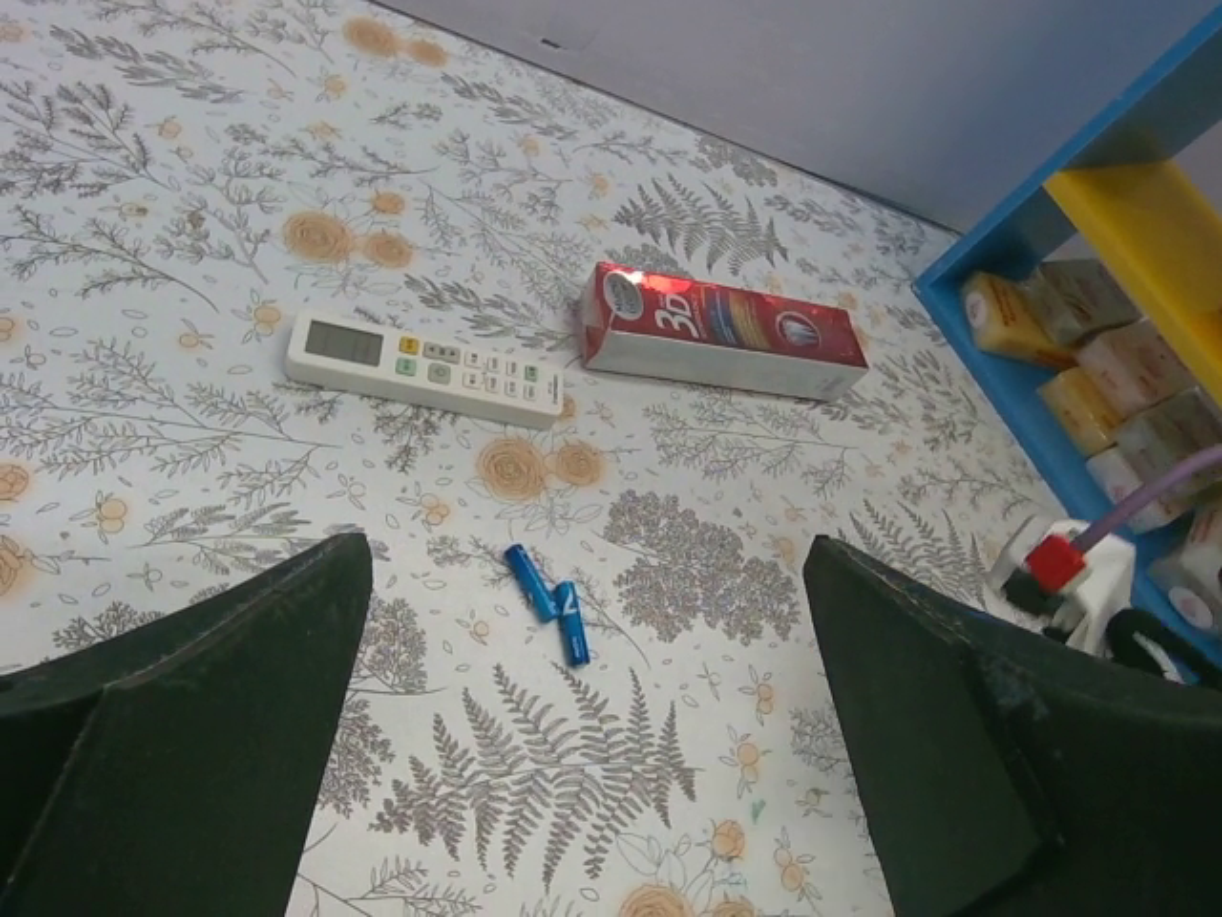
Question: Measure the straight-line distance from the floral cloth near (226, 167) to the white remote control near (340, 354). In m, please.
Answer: I'd say 0.156 meters.

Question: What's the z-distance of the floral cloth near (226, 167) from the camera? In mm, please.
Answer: Maybe 440 millimeters.

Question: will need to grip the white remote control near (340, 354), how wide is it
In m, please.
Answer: My estimate is 0.035 meters.

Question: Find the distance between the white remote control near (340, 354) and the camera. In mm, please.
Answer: The white remote control near (340, 354) sits about 390 millimeters away.

